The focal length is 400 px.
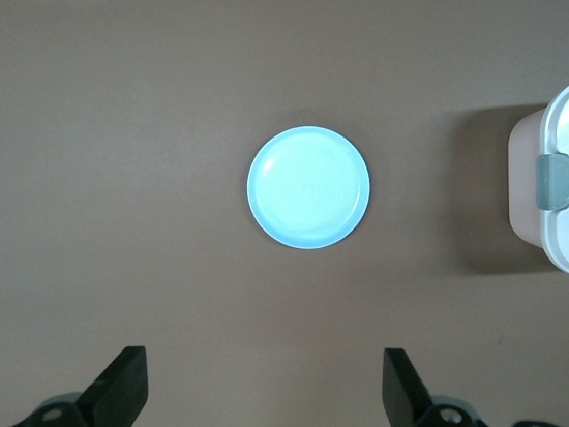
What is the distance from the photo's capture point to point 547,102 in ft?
1.951

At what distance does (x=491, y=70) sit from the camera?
23.43 inches

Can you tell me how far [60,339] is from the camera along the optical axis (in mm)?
671

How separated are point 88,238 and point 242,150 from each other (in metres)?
0.290

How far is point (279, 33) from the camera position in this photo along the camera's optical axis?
608 mm

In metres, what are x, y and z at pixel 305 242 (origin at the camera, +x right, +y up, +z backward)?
(0.033, -0.045, -0.621)

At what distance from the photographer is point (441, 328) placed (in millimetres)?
634

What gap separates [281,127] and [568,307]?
1.748 feet

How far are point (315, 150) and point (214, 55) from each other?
0.694 feet

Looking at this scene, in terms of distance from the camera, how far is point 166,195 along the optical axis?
63.9 cm

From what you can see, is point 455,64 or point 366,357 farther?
point 366,357

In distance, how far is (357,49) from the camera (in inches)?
23.76

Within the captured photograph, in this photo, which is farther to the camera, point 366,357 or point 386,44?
point 366,357

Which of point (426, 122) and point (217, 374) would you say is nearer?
point (426, 122)

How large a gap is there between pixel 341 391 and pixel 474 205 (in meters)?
0.367

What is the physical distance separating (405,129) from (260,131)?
0.727 ft

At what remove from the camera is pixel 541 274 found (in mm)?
618

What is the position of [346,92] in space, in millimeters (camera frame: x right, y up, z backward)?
(94, 184, -610)

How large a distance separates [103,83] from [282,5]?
0.987ft

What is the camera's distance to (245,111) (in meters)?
0.621

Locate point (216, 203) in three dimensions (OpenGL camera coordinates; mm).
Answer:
(-107, 16, -636)
